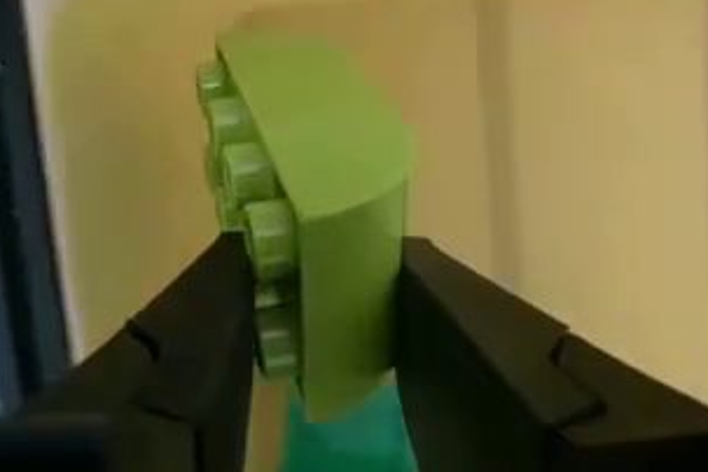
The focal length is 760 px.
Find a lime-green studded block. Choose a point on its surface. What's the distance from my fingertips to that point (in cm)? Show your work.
Where the fingertips would meet: at (327, 265), depth ≈ 10.9 cm
Lime-green studded block: at (311, 141), depth ≈ 9.7 cm
Forward = object depth − fingertip depth = 9.7 − 10.9 = -1.2 cm
Right of the fingertips ≈ -0.3 cm
Down from the fingertips ≈ -1.8 cm
Straight-line distance = √(forward² + right² + down²) = √((-1.2)² + (-0.3)² + (-1.8)²) = 2.2 cm
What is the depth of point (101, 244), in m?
0.17
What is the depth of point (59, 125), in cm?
17.2
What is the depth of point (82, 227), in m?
0.17
